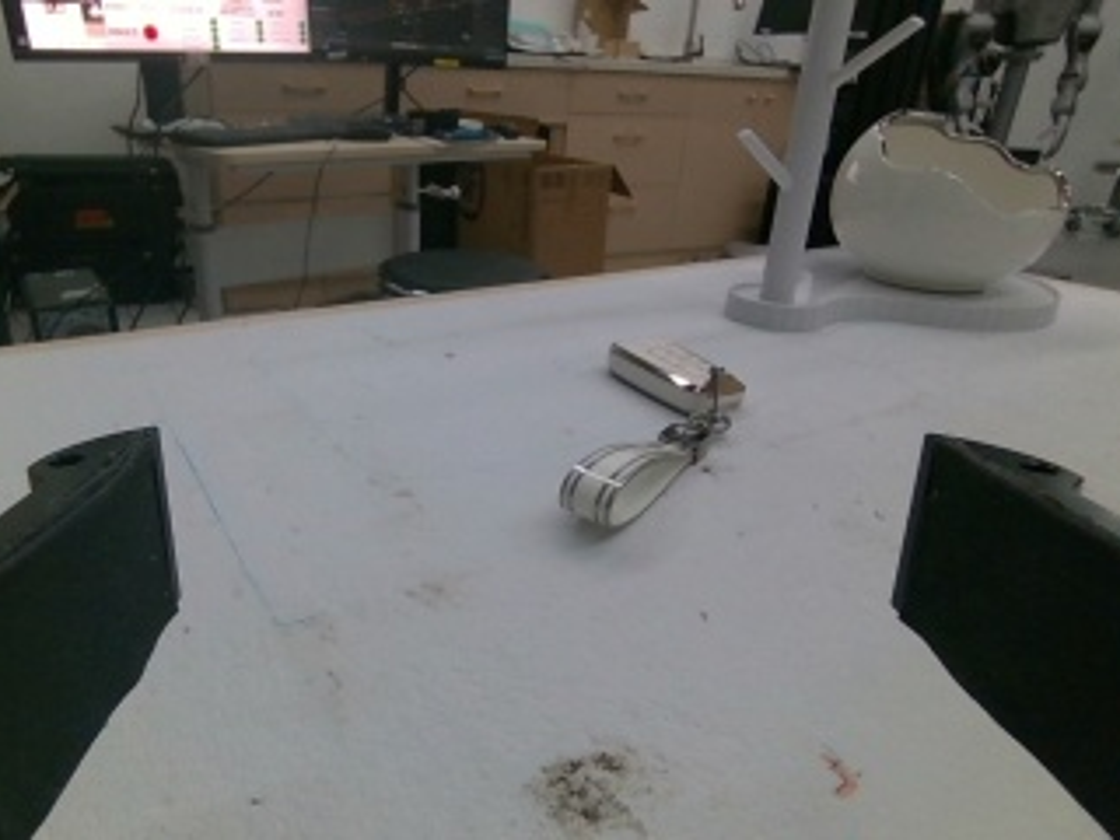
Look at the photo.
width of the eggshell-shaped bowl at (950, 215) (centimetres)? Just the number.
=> 13.1
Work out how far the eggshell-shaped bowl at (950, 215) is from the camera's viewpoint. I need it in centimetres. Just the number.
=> 46.0
